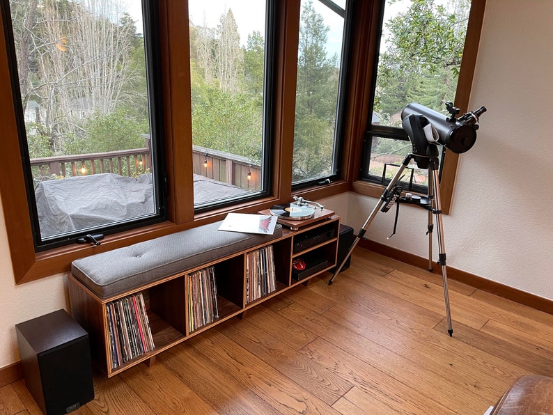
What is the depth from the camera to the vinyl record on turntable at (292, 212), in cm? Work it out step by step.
Opposite edges: (269, 209), (314, 215)
Real size across the view ≈ 28.9 cm
Apparent size = sqrt((314 - 269)^2 + (215 - 209)^2) = 45 px
Focal length ≈ 390 px
Depth = focal length * real size / apparent size = 390 * 28.9 / 45 = 250.5 cm
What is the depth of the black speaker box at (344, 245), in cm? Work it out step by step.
Opposite edges: (347, 225), (342, 271)
Real size across the view ≈ 34.0 cm
Apparent size = sqrt((347 - 342)^2 + (271 - 225)^2) = 46 px
Depth = focal length * real size / apparent size = 390 * 34.0 / 46 = 288.3 cm
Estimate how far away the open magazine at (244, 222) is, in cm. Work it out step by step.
Opposite edges: (222, 221), (276, 225)
Real size across the view ≈ 31.6 cm
Apparent size = sqrt((276 - 222)^2 + (225 - 221)^2) = 54 px
Depth = focal length * real size / apparent size = 390 * 31.6 / 54 = 228.2 cm
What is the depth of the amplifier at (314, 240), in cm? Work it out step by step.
Opposite edges: (293, 245), (335, 228)
Real size across the view ≈ 30.0 cm
Apparent size = sqrt((335 - 293)^2 + (245 - 228)^2) = 45 px
Depth = focal length * real size / apparent size = 390 * 30.0 / 45 = 260.0 cm
